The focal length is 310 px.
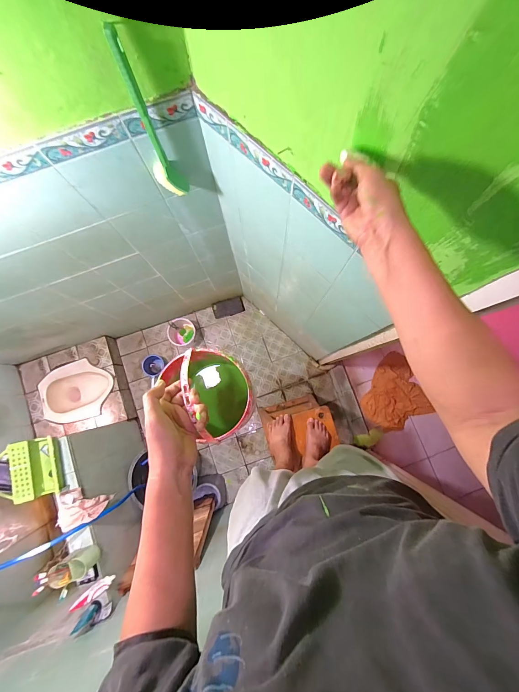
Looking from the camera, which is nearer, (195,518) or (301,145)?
(301,145)

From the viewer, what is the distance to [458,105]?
35.6cm

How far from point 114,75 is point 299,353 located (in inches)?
72.33

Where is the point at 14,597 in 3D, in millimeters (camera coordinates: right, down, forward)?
(-1259, 1292, 1594)

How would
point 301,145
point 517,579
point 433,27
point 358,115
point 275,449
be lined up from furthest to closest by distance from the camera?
point 275,449 → point 301,145 → point 358,115 → point 433,27 → point 517,579

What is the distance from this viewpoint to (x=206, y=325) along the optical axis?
2.360 m

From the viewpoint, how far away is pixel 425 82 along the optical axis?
0.360 meters

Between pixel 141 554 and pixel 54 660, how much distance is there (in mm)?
1436

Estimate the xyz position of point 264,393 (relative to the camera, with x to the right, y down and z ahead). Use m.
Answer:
(0.035, 0.346, 2.274)

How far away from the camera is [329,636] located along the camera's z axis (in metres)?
0.224

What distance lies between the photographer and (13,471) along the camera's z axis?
135.9 centimetres

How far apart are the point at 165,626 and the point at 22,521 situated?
7.014 ft

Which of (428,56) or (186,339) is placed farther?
(186,339)

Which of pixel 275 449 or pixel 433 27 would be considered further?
pixel 275 449

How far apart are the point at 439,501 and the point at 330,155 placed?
1.163 m

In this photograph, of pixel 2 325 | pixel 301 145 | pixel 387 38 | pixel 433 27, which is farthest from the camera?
pixel 2 325

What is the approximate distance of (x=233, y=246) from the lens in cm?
150.7

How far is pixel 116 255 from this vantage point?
4.226 ft

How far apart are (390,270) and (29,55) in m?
0.754

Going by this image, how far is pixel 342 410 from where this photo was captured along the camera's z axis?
218.9 centimetres

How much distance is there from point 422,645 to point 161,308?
2.140 meters

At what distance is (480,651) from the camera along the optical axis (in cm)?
17.1

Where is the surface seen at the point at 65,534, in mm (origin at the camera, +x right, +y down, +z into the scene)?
(-886, 859, 1419)
